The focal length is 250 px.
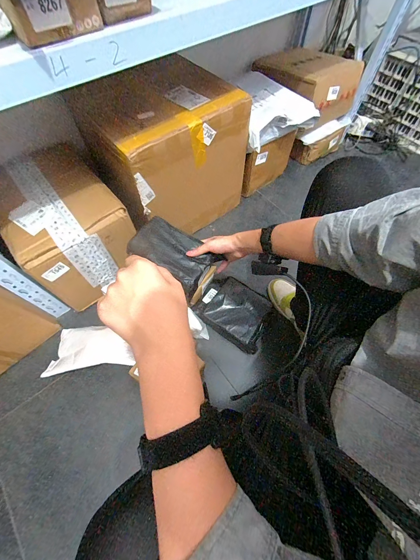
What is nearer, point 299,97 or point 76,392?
point 76,392

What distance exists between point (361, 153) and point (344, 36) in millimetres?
776

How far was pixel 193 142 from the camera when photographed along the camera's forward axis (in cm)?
69.7

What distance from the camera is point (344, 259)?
1.189ft

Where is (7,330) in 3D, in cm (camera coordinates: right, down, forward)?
(-54.7, 13.5, 66.3)

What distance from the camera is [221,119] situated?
2.260 feet

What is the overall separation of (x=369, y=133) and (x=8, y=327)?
71.78 inches

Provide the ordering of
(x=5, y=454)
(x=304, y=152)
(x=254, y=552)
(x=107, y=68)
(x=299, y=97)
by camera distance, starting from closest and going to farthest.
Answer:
(x=254, y=552), (x=107, y=68), (x=5, y=454), (x=299, y=97), (x=304, y=152)

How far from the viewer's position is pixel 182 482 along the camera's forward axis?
189 millimetres

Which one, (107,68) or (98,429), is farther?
(98,429)

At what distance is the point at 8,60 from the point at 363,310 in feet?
2.27

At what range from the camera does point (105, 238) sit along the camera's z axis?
70.1 cm

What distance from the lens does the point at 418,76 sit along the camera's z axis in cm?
116.7

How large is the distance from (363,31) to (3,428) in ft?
8.19

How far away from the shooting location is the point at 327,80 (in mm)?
1029

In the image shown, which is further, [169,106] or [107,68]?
[169,106]

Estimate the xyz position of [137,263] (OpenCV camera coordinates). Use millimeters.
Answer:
(-76, -17, 258)

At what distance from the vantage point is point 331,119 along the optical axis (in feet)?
3.81

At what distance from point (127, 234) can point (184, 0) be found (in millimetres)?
580

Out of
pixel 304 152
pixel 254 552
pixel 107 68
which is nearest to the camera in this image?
pixel 254 552

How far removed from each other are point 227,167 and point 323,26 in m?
1.27

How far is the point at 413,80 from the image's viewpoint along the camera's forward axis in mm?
1192

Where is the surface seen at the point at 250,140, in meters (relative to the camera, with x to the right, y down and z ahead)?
(0.134, -0.466, 0.819)
